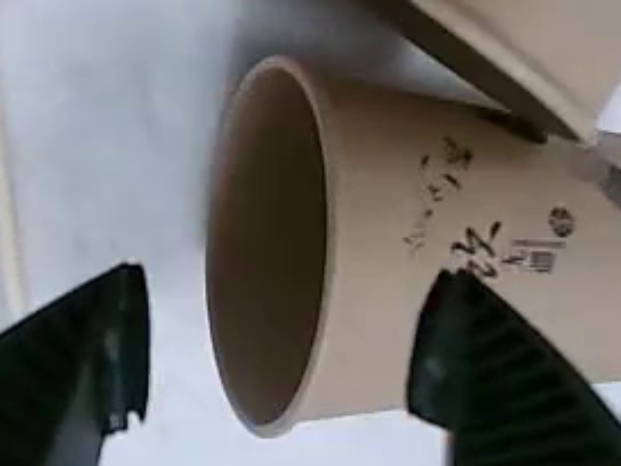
Q: need distance the spot at (x=122, y=288) to the spot at (x=297, y=231)
[centimetres] Return JSON.
A: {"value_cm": 12.5}
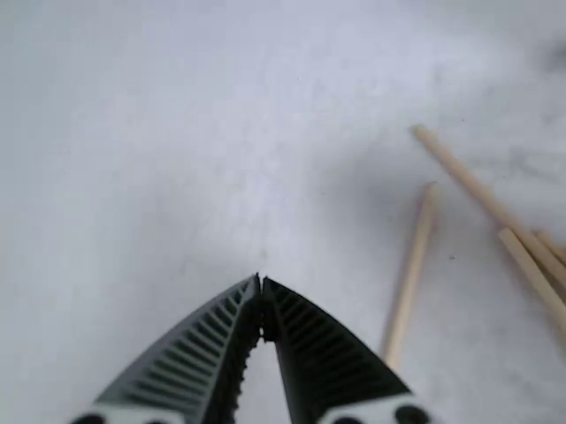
Q: need distance the spot at (x=447, y=210) to the spot at (x=133, y=216)
[centimetres] Return JSON.
A: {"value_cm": 14.0}
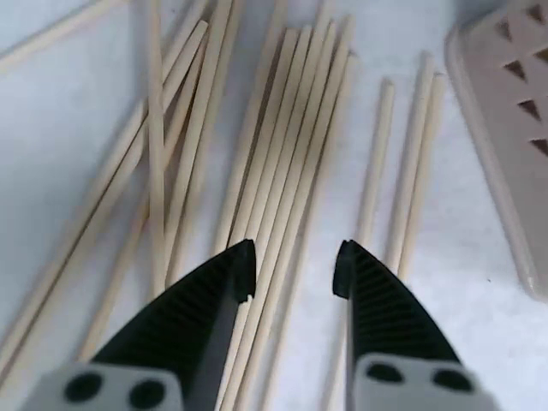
Q: need distance the spot at (x=413, y=330) to the spot at (x=328, y=302)
[centimetres] Return JSON.
A: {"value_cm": 10.1}
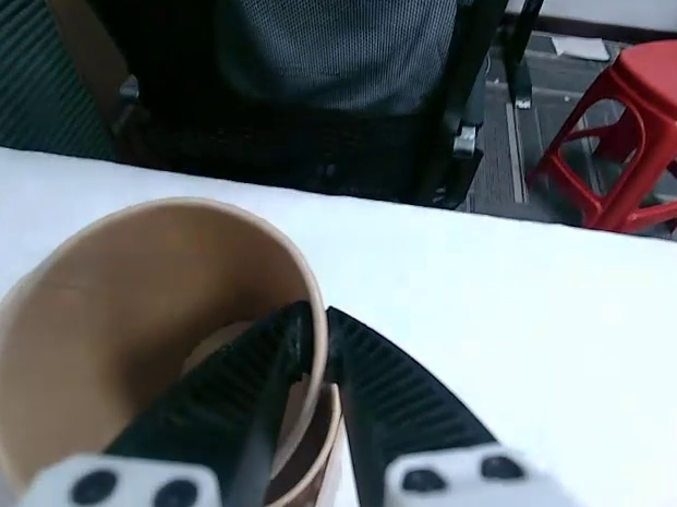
Q: need distance the spot at (x=570, y=210) to the spot at (x=541, y=80)
[centimetres] Return JSON.
A: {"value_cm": 60.7}
